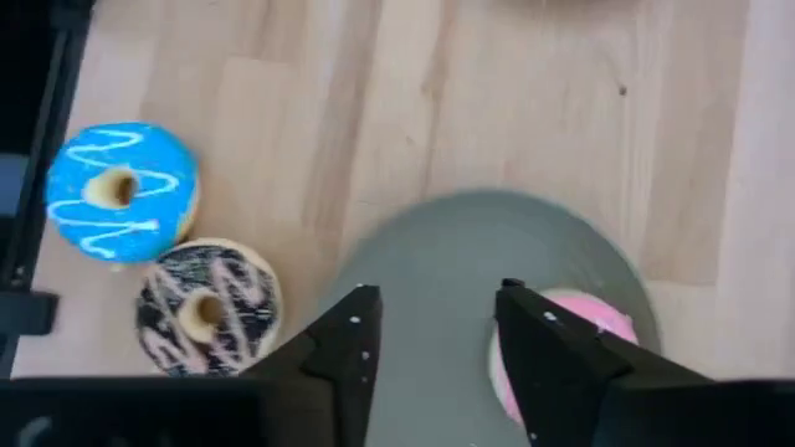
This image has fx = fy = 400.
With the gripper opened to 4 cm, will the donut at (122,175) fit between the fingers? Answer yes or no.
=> no
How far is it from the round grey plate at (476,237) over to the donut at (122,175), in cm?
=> approximately 21.4 cm
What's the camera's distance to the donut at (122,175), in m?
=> approximately 0.233 m
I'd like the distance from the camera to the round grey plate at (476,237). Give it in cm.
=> approximately 24.9 cm
